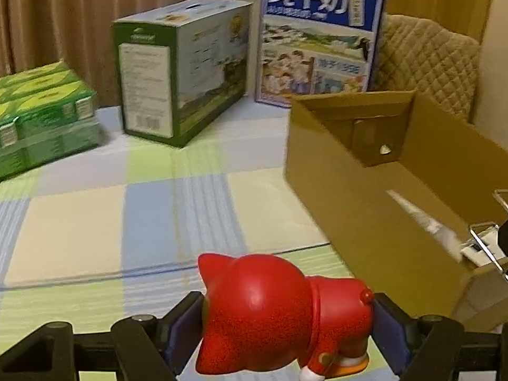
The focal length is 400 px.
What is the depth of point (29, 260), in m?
0.387
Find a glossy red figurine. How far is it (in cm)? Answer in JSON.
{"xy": [268, 316], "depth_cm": 12.4}
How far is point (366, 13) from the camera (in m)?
0.616
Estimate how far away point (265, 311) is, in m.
0.124
